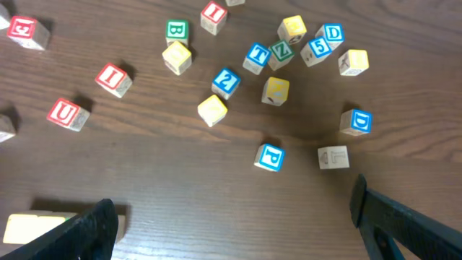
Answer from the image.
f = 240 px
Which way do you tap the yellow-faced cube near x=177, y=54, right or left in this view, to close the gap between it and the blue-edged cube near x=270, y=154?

Right.

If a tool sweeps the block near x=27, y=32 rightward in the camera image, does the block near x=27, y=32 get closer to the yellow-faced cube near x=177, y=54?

Yes.

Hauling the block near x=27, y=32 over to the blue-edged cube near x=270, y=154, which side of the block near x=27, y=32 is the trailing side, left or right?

Left.

